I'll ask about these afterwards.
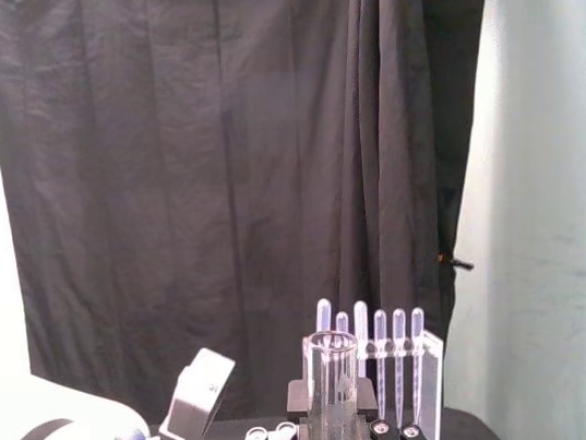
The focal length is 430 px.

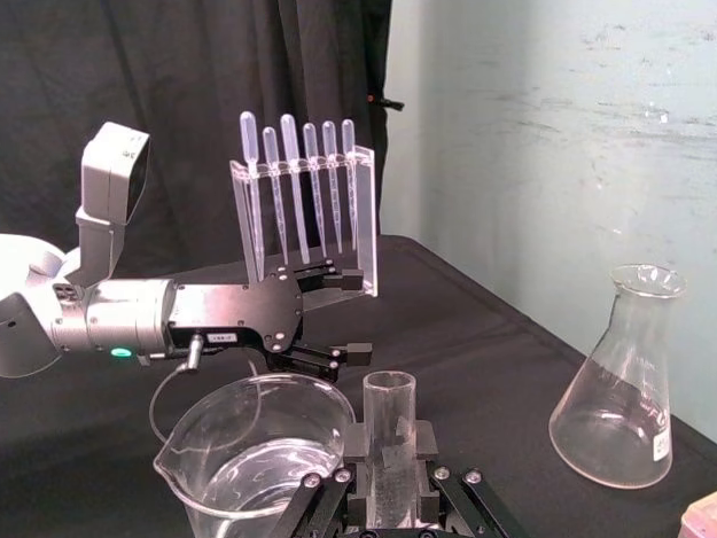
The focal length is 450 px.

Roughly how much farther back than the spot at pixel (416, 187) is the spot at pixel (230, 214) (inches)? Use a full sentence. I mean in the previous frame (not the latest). The extra depth of the spot at pixel (230, 214) over the spot at pixel (416, 187) is 13.6 inches.
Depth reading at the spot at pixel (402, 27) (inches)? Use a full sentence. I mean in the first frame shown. Looking through the camera, the spot at pixel (402, 27) is about 32.4 inches away.
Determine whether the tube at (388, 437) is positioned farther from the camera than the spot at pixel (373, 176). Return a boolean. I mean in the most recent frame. false
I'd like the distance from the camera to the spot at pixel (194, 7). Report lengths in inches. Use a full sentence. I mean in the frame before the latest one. From where the picture was taken, the spot at pixel (194, 7) is about 44.6 inches away.
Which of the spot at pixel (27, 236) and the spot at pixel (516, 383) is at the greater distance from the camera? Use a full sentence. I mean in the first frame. Measured from the camera, the farther of the spot at pixel (27, 236) and the spot at pixel (516, 383) is the spot at pixel (27, 236).
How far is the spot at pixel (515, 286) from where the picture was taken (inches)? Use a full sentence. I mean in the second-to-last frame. Measured from the camera, the spot at pixel (515, 286) is 41.4 inches away.
